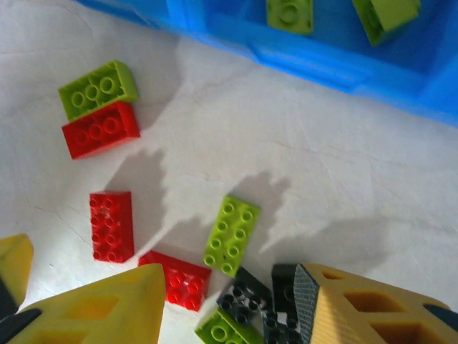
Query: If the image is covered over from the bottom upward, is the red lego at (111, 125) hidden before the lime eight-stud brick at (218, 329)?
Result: no
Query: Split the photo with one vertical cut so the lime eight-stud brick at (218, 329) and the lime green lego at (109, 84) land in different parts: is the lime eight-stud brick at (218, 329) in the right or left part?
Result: right
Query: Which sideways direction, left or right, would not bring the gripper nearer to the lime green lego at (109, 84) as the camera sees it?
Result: right
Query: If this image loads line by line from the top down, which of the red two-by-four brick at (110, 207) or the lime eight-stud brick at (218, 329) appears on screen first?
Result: the red two-by-four brick
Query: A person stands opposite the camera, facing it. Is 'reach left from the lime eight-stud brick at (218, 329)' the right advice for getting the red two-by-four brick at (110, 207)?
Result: no
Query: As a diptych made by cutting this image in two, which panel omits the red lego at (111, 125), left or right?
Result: right
